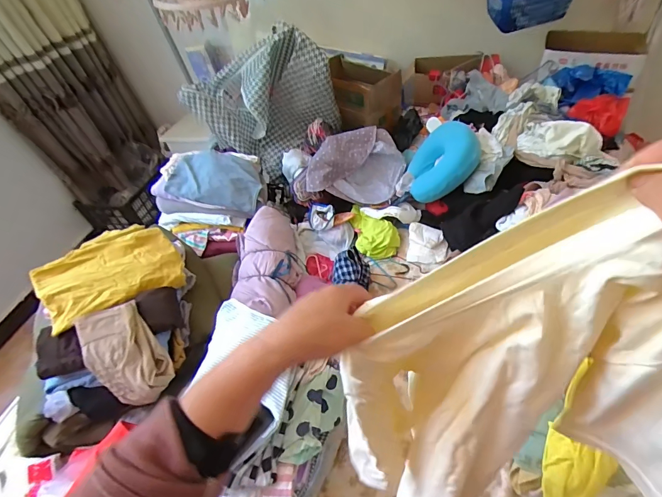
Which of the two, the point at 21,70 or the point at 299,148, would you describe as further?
the point at 21,70

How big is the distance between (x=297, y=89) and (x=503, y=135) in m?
0.724

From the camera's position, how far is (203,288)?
3.525ft

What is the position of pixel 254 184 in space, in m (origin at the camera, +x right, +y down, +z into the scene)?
(-0.243, -0.213, 1.255)

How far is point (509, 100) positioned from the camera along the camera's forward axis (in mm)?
1345

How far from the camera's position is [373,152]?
133.7cm

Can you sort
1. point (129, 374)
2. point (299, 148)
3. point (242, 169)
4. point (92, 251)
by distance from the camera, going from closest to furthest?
point (129, 374) → point (92, 251) → point (242, 169) → point (299, 148)

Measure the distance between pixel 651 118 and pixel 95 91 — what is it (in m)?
2.844

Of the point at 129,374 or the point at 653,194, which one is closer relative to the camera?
the point at 653,194

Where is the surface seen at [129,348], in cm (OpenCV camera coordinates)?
(-39.3, 19.8, 78.2)

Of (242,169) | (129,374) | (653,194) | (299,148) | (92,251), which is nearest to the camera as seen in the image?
(653,194)

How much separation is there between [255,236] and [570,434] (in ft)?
2.938

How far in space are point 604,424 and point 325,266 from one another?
35.18 inches

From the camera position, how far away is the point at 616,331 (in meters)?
0.264

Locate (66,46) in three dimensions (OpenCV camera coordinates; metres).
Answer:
(-1.165, -0.902, 1.786)

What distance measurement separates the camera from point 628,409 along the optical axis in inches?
11.67

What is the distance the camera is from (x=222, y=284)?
3.693 ft

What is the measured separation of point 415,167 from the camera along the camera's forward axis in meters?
1.298

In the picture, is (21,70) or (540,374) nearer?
(540,374)

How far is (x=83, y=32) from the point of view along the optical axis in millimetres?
1879

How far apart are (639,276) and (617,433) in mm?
184

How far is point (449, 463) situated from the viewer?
39.0 cm

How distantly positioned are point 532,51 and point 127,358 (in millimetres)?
1839
